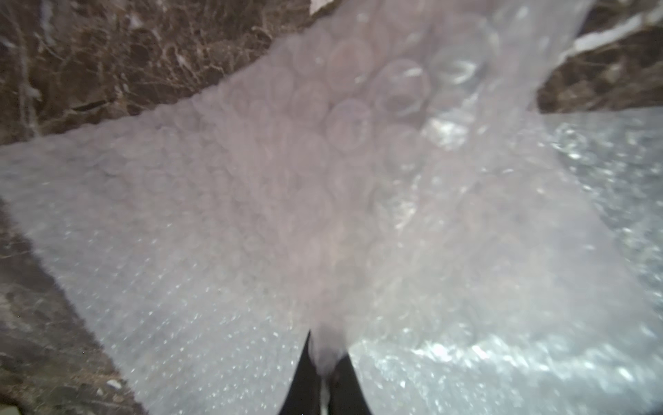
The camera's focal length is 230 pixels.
Q1. distance camera the spot at x=74, y=43
In inches, please. Format: JSON
A1. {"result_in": 4}

Q2. distance camera the spot at x=593, y=168
In inches, please. Format: JSON
A2. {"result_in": 4}

Q3. distance camera the spot at x=310, y=20
In inches, please. Format: JSON
A3. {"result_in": 4}

Q4. distance camera the spot at x=83, y=120
In inches, please. Format: JSON
A4. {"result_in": 4}

Q5. distance camera the spot at x=105, y=73
In inches, please. Format: JSON
A5. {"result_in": 4}

